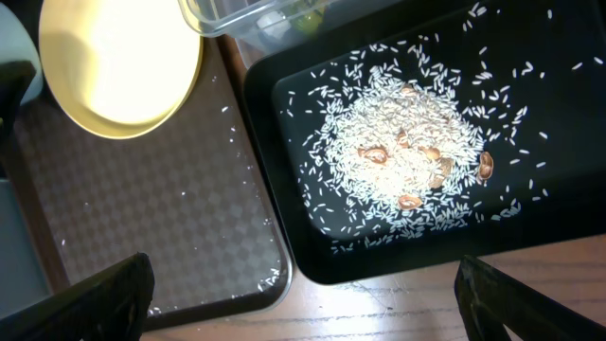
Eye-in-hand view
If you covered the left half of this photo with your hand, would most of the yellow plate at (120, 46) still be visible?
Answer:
No.
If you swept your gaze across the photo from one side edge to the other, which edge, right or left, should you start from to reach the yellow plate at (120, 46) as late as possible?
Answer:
Right.
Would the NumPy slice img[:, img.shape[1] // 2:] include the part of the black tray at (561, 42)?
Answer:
Yes.
